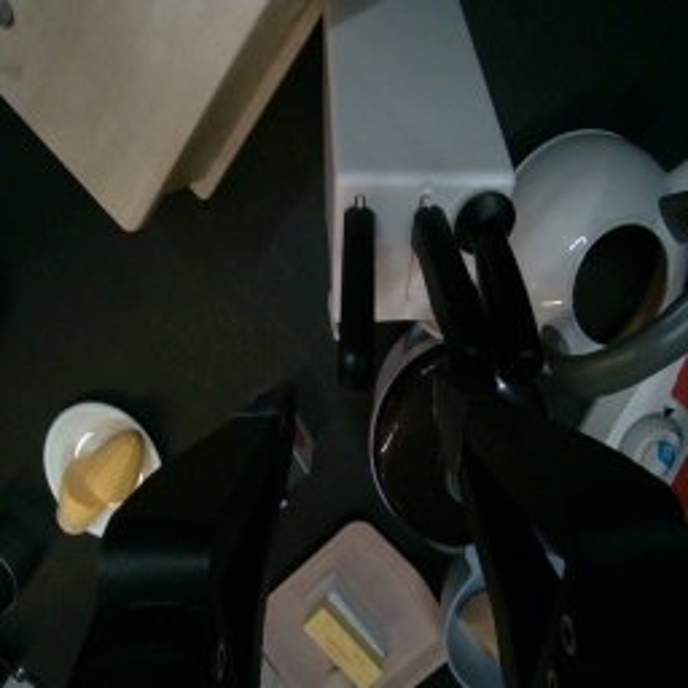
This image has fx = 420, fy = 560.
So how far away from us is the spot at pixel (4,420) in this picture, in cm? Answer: 35.1 centimeters, roughly.
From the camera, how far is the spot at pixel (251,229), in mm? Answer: The depth is 307 millimeters.
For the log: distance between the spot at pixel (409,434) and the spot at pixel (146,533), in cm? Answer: About 21.3 centimeters apart.
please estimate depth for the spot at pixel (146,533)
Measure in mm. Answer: The depth is 73 millimeters.
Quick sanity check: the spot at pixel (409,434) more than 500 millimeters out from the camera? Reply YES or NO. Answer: NO.
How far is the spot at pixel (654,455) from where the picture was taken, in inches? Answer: It's roughly 12.2 inches from the lens.
